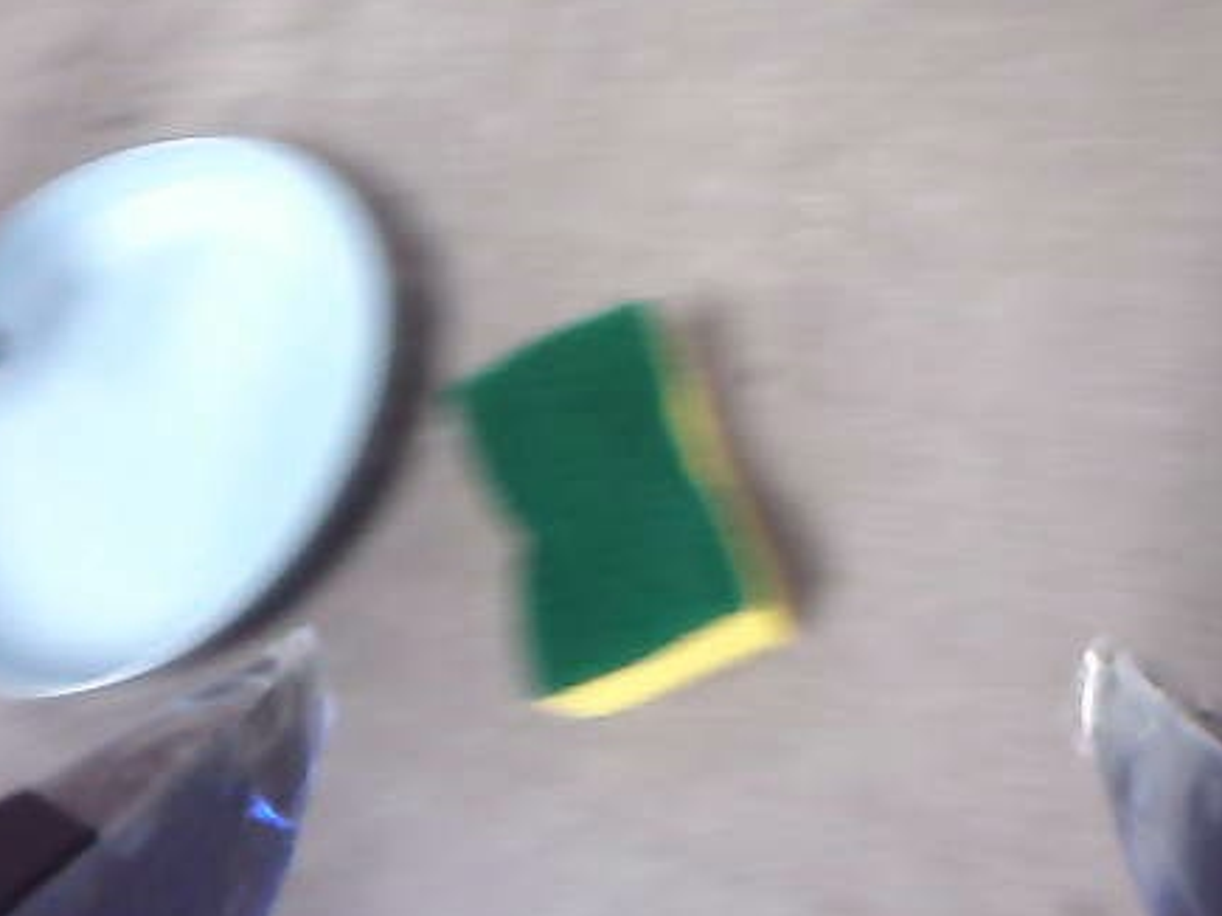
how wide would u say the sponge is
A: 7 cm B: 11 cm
A: 7 cm
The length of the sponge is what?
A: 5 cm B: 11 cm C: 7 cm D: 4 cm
B: 11 cm
